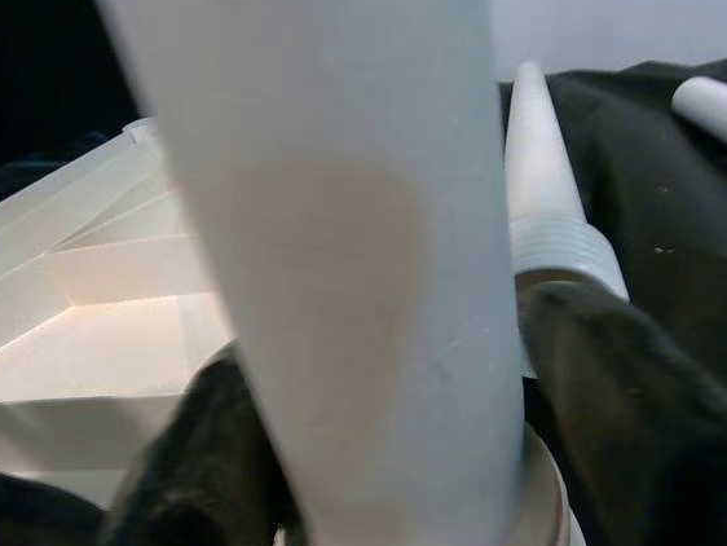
Depth estimate for point column 687, row 362, please.
Approx. 2.5 inches.
How much is the distance from point column 485, row 413 to the leg at column 339, row 262?
Approx. 1.1 inches.
Less than 1.4 inches between the lens and point column 538, row 493?
No.
What's the depth of the leg at column 339, row 262 in this frame?
Approx. 2.1 inches.
